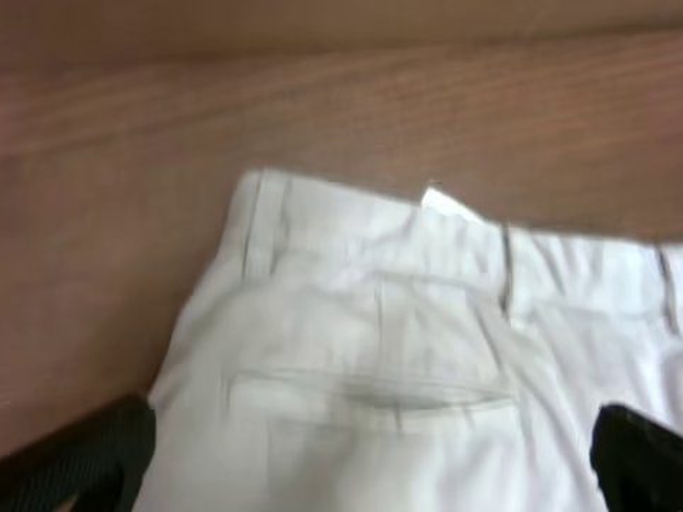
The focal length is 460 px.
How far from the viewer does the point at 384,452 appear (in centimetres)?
23.1

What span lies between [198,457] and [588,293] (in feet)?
0.742

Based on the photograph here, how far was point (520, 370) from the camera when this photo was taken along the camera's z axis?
0.807ft

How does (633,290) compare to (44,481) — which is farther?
(633,290)

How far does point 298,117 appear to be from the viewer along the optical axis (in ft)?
0.849

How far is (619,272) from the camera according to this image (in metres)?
0.263

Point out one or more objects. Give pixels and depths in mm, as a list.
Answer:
- waistband [345,233]: 250 mm

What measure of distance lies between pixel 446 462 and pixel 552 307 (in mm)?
104

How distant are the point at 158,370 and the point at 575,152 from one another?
265 mm

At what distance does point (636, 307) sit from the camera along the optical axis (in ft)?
0.855

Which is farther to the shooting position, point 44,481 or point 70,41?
point 70,41

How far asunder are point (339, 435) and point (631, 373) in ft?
0.559

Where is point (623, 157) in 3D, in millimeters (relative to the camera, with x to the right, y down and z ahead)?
(179, -63, 279)

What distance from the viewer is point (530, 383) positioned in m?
0.245

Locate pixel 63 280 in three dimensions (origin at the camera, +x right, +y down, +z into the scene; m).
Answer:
(-0.132, 0.012, 0.230)

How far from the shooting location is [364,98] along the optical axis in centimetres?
26.5

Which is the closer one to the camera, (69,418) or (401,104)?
(69,418)

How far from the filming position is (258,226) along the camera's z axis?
0.245 metres
